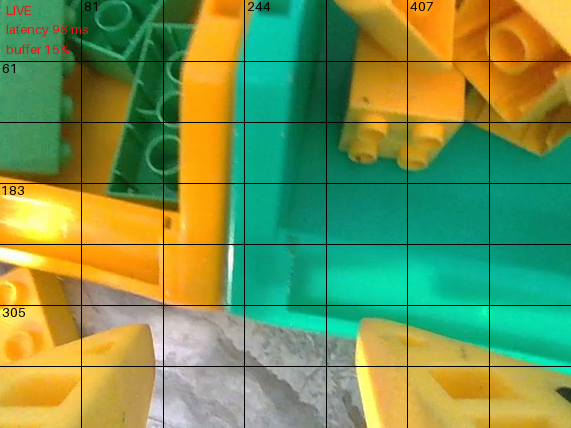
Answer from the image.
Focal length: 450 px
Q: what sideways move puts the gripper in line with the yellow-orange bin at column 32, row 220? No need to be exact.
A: 2 inches to the left
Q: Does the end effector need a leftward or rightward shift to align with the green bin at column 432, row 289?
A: right
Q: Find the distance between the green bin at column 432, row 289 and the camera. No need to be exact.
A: 4 inches
